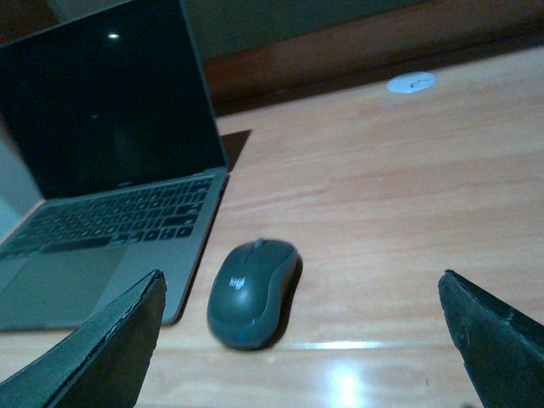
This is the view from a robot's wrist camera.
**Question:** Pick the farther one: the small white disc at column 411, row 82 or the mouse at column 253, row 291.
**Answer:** the small white disc

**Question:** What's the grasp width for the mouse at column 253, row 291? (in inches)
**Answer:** roughly 2.0 inches

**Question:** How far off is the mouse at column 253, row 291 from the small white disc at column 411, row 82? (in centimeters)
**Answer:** roughly 40.0 centimeters

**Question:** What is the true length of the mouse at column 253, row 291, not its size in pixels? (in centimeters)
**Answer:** roughly 8.4 centimeters

